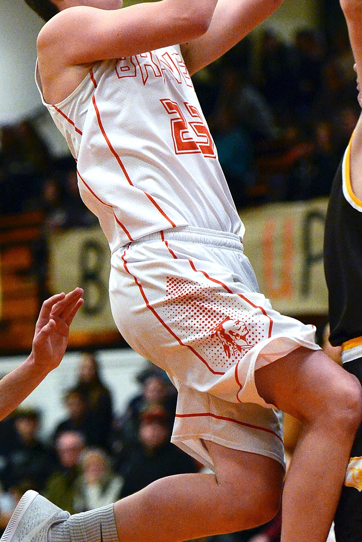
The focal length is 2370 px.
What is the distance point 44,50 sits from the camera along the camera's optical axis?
277 inches

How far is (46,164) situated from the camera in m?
30.2

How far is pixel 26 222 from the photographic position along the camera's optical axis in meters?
27.9

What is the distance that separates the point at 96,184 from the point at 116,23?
0.49 meters

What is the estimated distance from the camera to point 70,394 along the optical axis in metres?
21.4

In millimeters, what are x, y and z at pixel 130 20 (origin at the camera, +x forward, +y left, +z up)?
(6626, 141, 702)

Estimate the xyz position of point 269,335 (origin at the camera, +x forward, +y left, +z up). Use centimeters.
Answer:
(635, -24, -17)

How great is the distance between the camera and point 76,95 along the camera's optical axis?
7046mm

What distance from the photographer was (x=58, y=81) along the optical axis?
23.3 feet

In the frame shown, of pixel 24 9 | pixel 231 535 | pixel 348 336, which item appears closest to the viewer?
pixel 348 336

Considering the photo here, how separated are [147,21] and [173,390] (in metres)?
12.9

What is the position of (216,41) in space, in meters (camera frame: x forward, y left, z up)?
(7.63, -0.12, 0.74)

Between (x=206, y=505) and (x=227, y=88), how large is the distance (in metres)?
22.0

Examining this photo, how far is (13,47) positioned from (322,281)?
12727mm

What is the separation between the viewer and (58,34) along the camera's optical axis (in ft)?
22.7

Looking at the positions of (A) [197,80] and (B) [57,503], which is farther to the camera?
(A) [197,80]

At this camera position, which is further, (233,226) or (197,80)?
(197,80)

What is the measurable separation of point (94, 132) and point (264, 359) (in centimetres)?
100

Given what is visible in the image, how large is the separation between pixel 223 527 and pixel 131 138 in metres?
1.15

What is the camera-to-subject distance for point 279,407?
6473 mm

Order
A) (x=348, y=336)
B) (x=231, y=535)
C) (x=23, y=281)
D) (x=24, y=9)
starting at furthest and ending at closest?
(x=24, y=9), (x=23, y=281), (x=231, y=535), (x=348, y=336)

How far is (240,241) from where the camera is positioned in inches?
282

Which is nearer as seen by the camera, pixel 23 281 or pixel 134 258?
pixel 134 258
